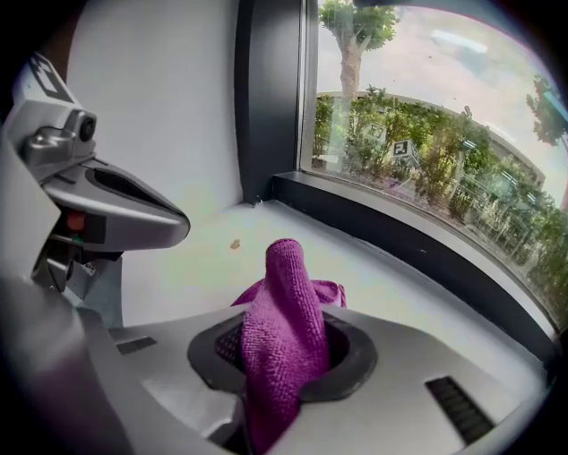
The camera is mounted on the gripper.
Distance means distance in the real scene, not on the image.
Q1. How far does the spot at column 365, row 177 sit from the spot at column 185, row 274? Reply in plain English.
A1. The segment joining the spot at column 185, row 274 and the spot at column 365, row 177 has a length of 32.9 cm.

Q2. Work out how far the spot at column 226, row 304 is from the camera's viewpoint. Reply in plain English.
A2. The camera is separated from the spot at column 226, row 304 by 11.4 cm.

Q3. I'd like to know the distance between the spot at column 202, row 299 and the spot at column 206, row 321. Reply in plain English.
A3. A straight line from the spot at column 202, row 299 to the spot at column 206, row 321 would be 7.4 cm long.

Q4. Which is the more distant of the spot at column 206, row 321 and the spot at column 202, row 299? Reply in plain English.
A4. In this photo, of the spot at column 206, row 321 and the spot at column 202, row 299, the more distant one is the spot at column 202, row 299.

